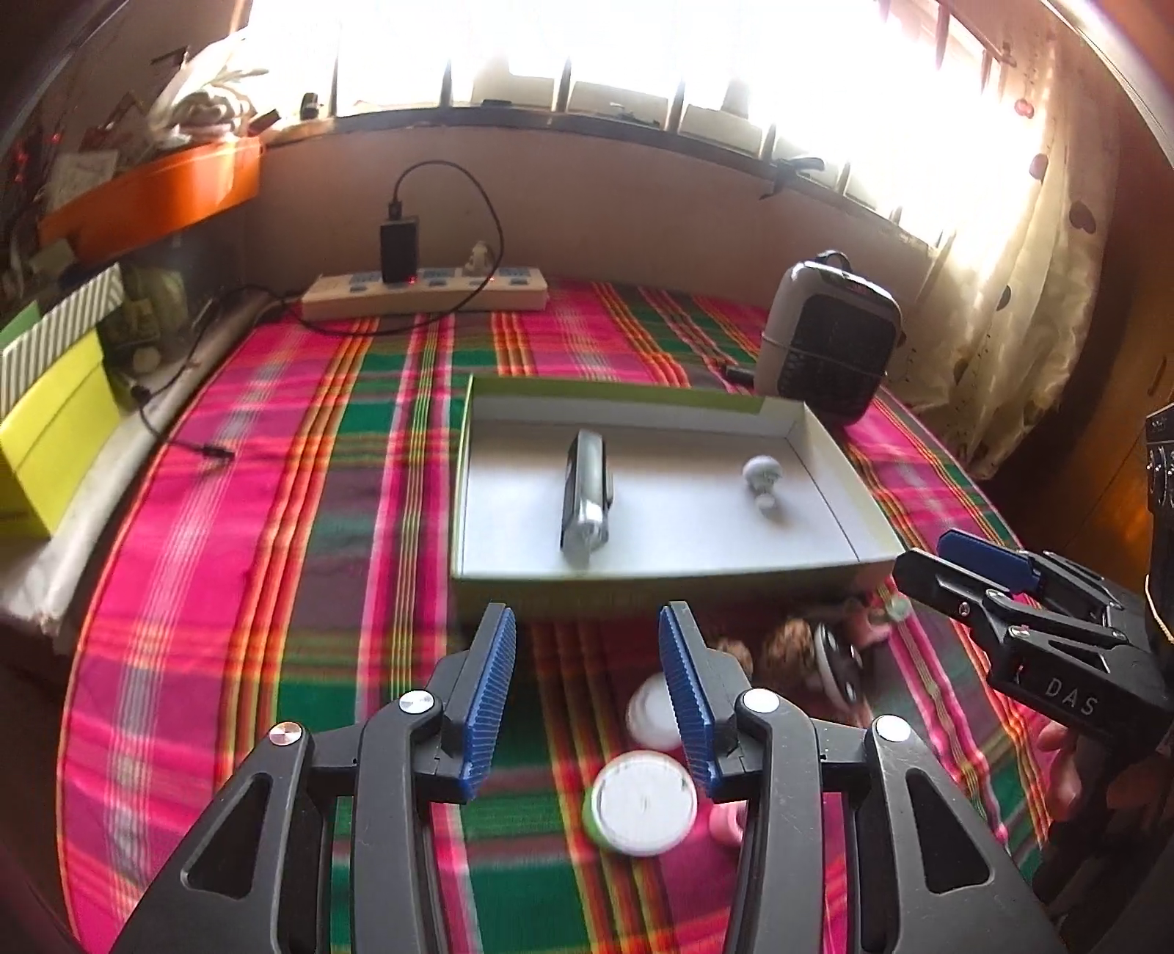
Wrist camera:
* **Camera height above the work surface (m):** 0.18
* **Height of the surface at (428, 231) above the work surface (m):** 0.06
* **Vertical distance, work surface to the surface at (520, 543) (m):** 0.00
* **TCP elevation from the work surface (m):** 0.06
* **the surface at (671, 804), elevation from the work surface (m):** 0.03
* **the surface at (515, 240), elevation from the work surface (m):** 0.05
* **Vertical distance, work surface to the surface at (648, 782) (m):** 0.03
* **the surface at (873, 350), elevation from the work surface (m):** 0.09
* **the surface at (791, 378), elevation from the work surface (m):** 0.04
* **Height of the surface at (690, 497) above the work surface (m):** 0.00
